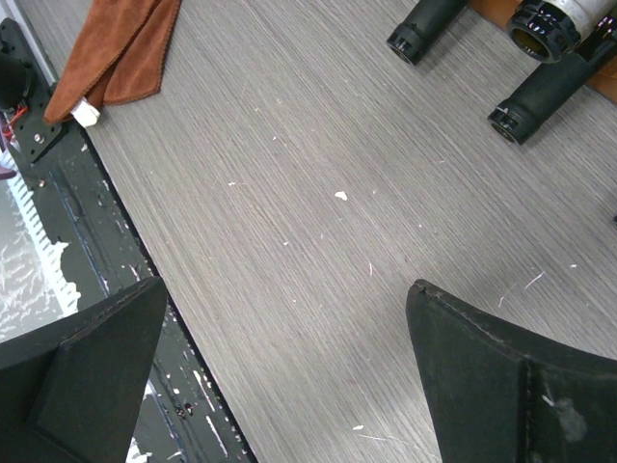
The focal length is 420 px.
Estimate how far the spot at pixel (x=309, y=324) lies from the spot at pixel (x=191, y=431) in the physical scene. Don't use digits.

Sixteen centimetres.

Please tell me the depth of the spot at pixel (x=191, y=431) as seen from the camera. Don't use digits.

Thirty-eight centimetres.

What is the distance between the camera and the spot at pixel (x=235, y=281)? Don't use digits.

Thirty-eight centimetres.

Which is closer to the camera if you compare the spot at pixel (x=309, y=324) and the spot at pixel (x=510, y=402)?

The spot at pixel (x=510, y=402).

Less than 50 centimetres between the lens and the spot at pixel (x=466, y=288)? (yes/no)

Yes.

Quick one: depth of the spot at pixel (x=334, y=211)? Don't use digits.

Thirty-five centimetres.

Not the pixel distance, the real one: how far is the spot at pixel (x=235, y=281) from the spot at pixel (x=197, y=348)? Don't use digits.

Eight centimetres.

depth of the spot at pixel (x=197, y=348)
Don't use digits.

Thirty-nine centimetres.

